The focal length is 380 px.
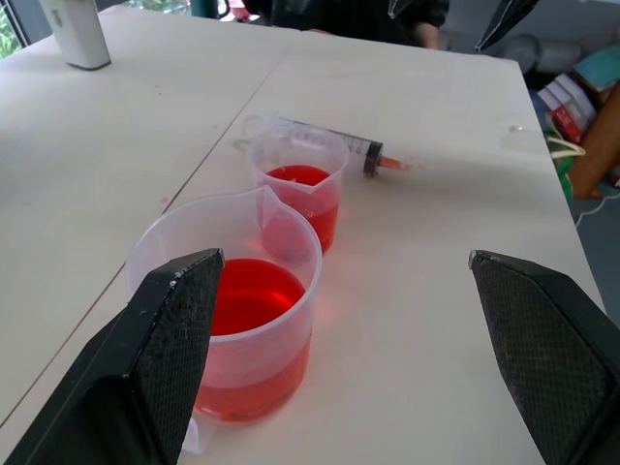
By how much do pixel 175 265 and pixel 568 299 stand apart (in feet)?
0.254

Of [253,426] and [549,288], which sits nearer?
[549,288]

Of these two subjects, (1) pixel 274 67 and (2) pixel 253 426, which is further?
(1) pixel 274 67

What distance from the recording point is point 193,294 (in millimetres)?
80

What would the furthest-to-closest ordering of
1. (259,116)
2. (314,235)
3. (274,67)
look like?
(274,67) > (259,116) > (314,235)

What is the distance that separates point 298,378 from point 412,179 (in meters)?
0.250

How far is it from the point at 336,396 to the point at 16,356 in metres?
0.209

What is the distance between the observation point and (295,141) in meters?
0.324

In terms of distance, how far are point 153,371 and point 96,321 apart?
0.245 m

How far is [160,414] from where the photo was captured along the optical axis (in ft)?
0.209

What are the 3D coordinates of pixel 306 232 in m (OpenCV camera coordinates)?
(-0.002, -0.001, 0.207)

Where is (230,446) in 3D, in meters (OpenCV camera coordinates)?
(-0.046, 0.121, 0.218)

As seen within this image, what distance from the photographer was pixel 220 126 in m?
0.446

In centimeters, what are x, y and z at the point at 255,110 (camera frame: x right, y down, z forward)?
(-6.8, -15.6, 47.6)

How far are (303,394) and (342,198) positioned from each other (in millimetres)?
194

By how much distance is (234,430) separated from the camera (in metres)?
0.224

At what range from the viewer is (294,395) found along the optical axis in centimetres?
24.1

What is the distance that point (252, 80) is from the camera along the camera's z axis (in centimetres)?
53.4

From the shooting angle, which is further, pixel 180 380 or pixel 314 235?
pixel 314 235

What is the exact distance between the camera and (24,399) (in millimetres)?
230

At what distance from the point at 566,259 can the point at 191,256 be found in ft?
1.172

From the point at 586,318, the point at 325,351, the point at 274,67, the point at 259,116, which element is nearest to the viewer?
the point at 586,318

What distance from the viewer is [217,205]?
22.2 centimetres
